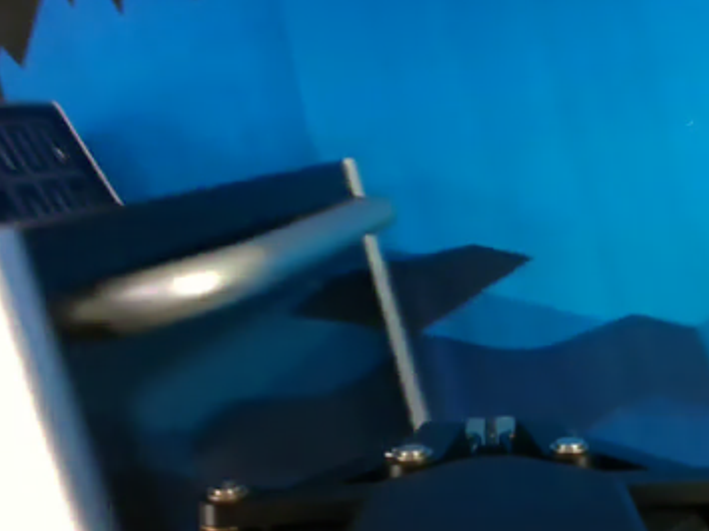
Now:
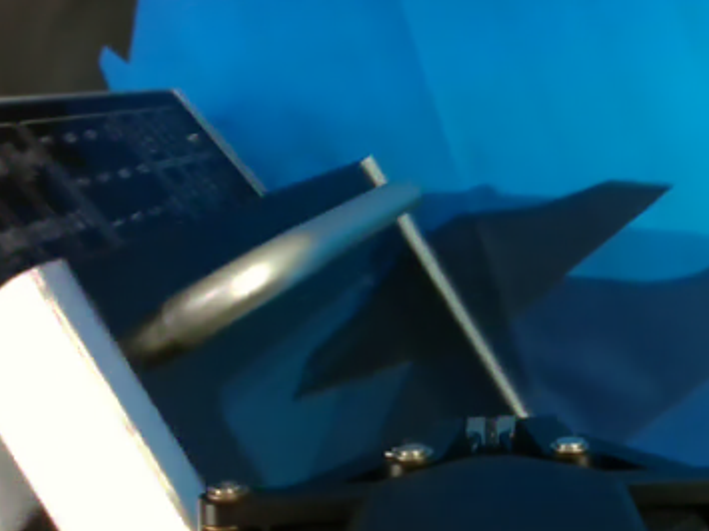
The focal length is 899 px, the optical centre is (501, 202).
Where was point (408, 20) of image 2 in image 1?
[296, 62]
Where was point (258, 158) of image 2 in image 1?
[136, 177]
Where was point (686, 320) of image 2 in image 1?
[531, 389]
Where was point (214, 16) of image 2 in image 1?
[109, 33]
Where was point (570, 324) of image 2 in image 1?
[420, 379]
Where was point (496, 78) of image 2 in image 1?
[374, 130]
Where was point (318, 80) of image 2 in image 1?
[202, 109]
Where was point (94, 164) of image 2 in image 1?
out of view
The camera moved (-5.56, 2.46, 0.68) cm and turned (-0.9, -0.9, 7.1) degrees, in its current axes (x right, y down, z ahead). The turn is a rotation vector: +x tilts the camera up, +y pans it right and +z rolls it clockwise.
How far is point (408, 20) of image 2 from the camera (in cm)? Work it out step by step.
In image 1: (296, 62)
Lens distortion: small
Without the rotation = (296, 62) rotated by (0.9, 0.9, -7.1) degrees = (294, 74)
Shift in x = 294 - 408 = -114 px
Pixels from centre = 294 - 501 = -207 px
Depth = (focal length * move right - pixels from centre * move ahead) / shift = (899 * (-5.56) - (-207) * 0.68) / (-114) = (-4998.44 - (-140.76)) / (-114) = -4857.68 / (-114) = 42.6 cm
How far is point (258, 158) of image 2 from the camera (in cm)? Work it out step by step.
In image 1: (136, 177)
Lens distortion: small
Without the rotation = (136, 177) rotated by (0.9, 0.9, -7.1) degrees = (151, 207)
Shift in x = 151 - 258 = -107 px
Pixels from centre = 151 - 501 = -350 px
Depth = (focal length * move right - pixels from centre * move ahead) / shift = (899 * (-5.56) - (-350) * 0.68) / (-107) = (-4998.44 - (-238)) / (-107) = -4760.44 / (-107) = 44.5 cm
